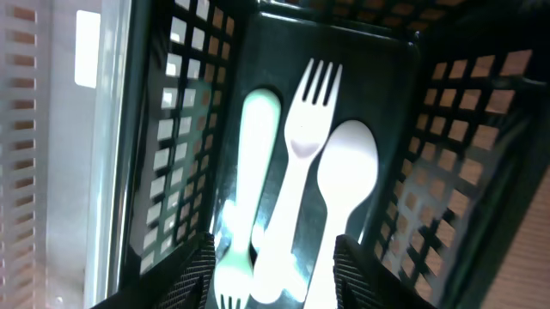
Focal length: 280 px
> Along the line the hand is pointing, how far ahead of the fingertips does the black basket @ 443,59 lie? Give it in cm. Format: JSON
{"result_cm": 6.4}
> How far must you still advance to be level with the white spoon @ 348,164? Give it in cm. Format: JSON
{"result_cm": 6.6}
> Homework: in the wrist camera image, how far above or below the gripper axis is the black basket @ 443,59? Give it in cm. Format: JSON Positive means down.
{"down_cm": -5.7}
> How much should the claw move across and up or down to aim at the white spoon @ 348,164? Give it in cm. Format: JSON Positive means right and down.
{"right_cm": 4.1, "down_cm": -0.2}
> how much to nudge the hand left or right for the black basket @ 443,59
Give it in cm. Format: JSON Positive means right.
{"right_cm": 8.0}
